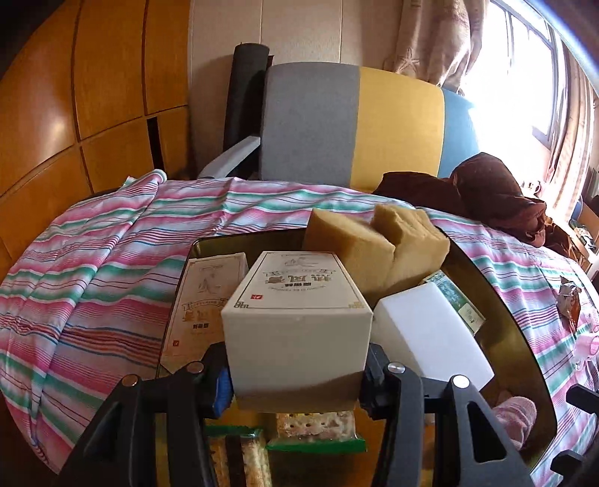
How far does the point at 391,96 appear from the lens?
673 millimetres

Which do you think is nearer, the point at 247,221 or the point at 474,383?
the point at 474,383

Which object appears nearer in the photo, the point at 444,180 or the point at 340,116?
the point at 444,180

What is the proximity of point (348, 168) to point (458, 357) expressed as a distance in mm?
852

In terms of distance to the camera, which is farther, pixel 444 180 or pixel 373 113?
pixel 373 113

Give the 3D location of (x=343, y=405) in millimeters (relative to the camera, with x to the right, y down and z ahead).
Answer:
(20, 59, 80)

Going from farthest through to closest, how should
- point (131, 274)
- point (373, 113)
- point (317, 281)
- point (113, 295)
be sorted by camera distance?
point (373, 113) → point (131, 274) → point (113, 295) → point (317, 281)

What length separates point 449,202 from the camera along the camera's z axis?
42.2cm

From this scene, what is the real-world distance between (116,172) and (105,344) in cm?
79.1

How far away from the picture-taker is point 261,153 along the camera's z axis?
86.4 centimetres

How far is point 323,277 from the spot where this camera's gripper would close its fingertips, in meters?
0.040

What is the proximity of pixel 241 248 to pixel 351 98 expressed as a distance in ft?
2.749

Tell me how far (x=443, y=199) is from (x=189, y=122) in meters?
1.274

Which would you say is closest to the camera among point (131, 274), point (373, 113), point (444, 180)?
point (131, 274)

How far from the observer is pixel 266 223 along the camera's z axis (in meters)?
0.315

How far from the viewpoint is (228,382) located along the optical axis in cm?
7.8

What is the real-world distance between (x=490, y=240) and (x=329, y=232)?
1.311 ft

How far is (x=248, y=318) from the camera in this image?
7.3cm

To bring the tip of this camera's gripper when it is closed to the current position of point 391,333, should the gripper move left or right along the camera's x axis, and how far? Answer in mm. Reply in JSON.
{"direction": "right", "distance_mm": 66}

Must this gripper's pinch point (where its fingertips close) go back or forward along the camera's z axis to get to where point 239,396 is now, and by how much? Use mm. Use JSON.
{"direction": "back", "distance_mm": 50}

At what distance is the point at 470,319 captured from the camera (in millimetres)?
148

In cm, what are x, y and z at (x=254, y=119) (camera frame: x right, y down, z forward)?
(-17.5, -61.7, 84.7)

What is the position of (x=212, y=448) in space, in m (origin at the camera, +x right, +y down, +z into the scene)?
(-0.050, 0.112, 0.099)

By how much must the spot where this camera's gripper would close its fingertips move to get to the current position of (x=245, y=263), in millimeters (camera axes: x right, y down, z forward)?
(-38, -33, 46)

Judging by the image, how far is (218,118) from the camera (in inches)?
40.30

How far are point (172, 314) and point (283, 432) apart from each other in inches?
4.11

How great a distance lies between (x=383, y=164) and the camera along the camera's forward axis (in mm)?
809
